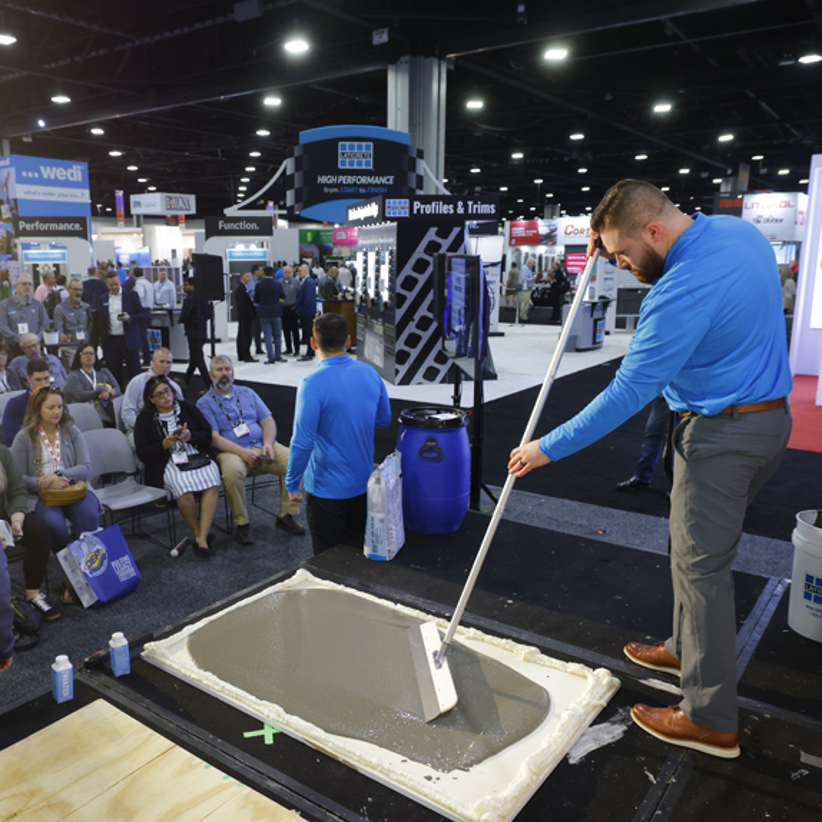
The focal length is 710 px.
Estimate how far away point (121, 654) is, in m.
2.47
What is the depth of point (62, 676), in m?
2.32
